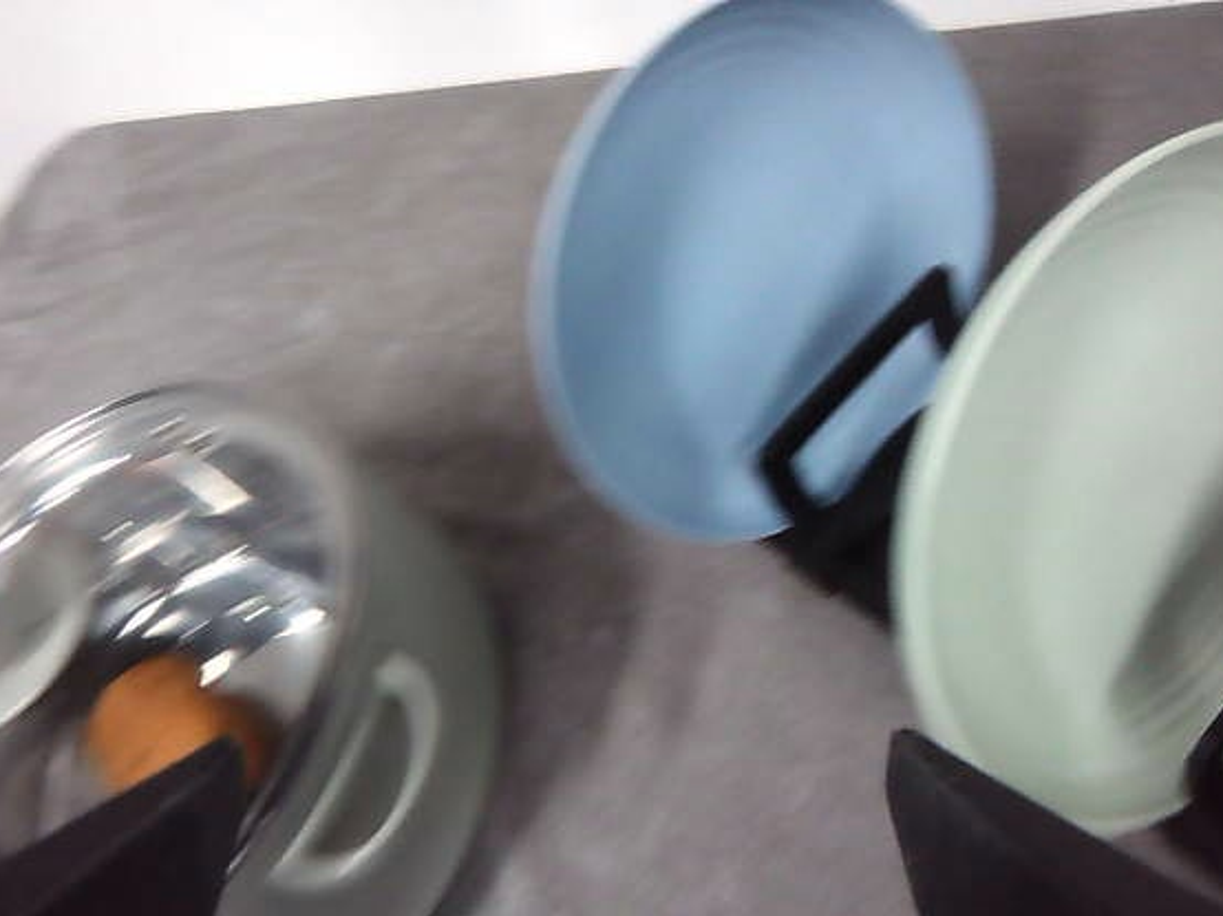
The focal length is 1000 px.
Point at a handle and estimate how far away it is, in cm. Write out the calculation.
Pixel: (402, 685)
Edges: (317, 888), (427, 677)
Size in the image = √((427 - 317)² + (888 - 677)²) = 238 px
True size ≈ 7.2 cm
Distance from the camera = focal length × true size / size in the image = 1000 × 7.2 / 238 = 30.3 cm
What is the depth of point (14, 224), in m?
0.861
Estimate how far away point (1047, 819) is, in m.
0.102
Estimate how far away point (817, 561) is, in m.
0.403
